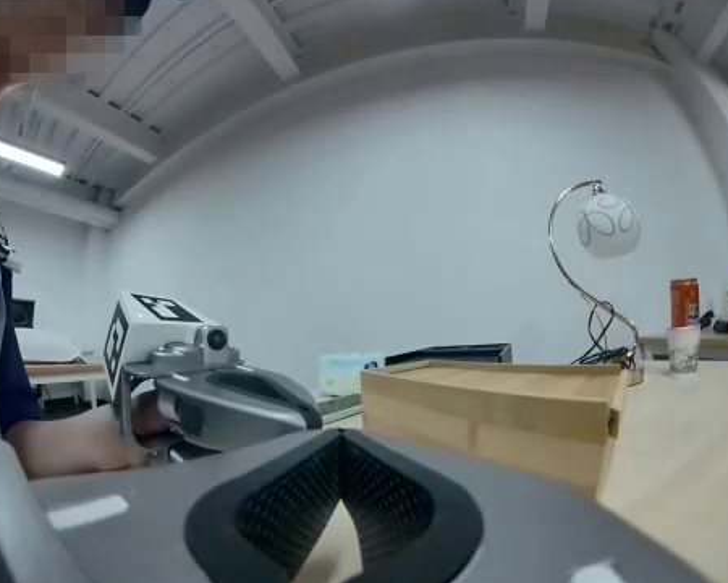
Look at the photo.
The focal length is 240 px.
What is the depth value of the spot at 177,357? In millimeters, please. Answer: Seen from the camera, the spot at 177,357 lies at a depth of 138 mm.
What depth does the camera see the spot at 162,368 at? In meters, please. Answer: The camera is separated from the spot at 162,368 by 0.127 m.
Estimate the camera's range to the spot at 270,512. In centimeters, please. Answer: The depth of the spot at 270,512 is 5.3 cm.
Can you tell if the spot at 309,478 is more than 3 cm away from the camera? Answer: yes
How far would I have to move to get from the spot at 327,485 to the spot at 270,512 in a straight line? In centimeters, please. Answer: Between the spot at 327,485 and the spot at 270,512, the distance is 3.8 cm.
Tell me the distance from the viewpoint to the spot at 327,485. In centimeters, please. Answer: The spot at 327,485 has a depth from the camera of 8.5 cm.
